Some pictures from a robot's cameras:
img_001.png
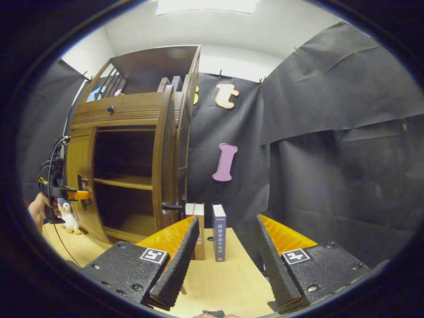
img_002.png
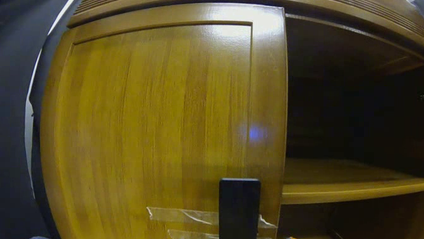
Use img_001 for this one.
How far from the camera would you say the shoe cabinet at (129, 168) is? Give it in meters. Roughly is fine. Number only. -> 0.74
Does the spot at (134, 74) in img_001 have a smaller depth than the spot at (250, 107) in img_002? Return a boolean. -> False
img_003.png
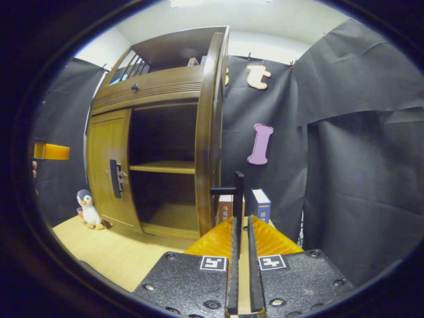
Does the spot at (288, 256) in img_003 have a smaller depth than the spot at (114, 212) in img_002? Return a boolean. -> True
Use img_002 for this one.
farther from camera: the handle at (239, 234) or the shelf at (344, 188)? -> shelf
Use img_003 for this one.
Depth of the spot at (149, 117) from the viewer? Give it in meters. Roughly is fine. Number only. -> 0.51
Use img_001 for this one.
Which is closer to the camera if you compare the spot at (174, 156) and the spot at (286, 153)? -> spot at (174, 156)
